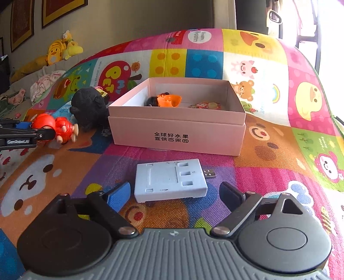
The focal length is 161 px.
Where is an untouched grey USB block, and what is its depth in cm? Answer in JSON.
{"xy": [170, 181], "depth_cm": 16.7}
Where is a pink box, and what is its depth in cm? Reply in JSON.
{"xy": [176, 137], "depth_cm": 22.4}
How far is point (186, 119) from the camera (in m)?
0.207
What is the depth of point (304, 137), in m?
0.316
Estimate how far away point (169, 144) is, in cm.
23.2
